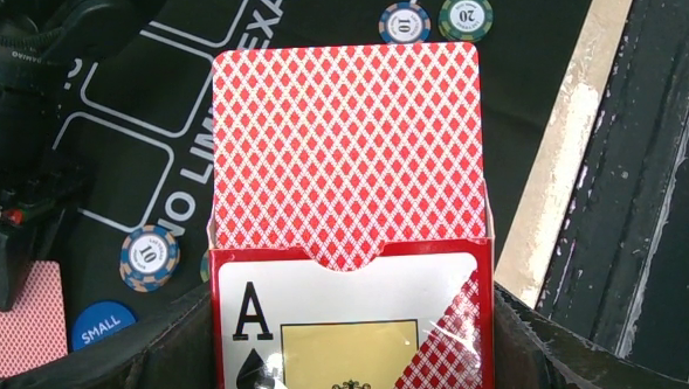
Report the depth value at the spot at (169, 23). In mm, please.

413 mm

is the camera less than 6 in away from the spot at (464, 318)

Yes

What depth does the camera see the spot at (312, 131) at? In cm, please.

12 cm

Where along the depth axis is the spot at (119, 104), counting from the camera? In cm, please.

41 cm

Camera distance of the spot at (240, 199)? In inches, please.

5 in

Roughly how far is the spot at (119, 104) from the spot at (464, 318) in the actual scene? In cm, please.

38 cm

